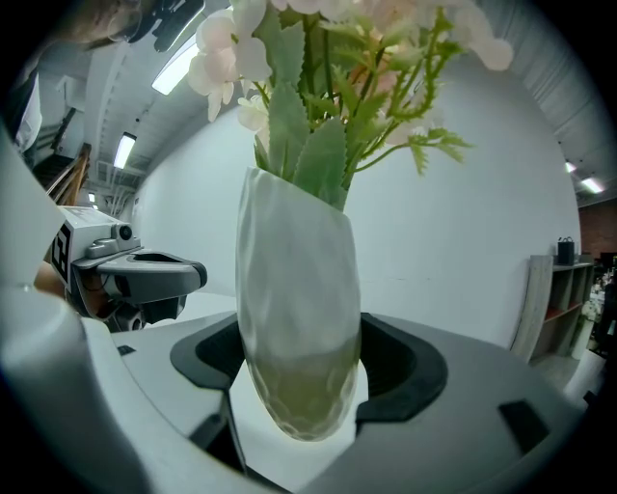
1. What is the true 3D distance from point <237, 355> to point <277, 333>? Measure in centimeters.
Around 4.4 centimeters.
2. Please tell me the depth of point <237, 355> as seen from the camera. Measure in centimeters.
7.9 centimeters or so.
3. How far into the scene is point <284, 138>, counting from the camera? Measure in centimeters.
Its depth is about 7.6 centimeters.
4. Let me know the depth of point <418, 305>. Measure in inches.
The camera is 18.3 inches from point <418, 305>.
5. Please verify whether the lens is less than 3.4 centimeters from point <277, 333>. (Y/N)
N
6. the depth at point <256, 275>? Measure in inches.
Around 2.8 inches.
